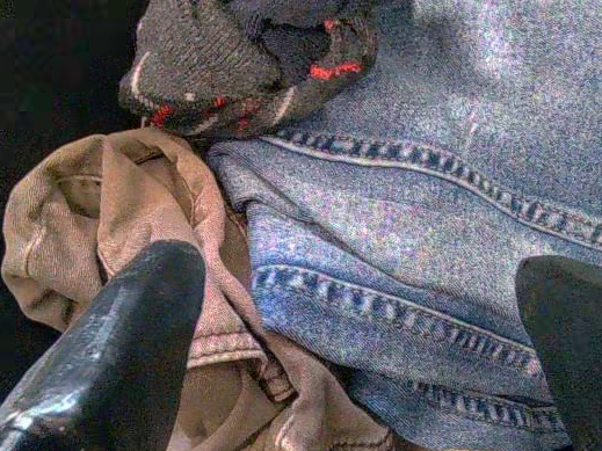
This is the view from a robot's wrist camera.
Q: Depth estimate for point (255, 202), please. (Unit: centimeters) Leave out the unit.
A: 17.1
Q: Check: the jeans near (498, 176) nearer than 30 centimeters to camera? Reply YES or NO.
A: YES
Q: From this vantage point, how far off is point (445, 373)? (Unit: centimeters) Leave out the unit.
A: 15.3
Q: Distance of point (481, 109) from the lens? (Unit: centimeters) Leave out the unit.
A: 17.5
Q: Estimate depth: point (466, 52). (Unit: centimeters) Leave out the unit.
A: 17.6
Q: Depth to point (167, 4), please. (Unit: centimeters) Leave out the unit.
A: 14.5
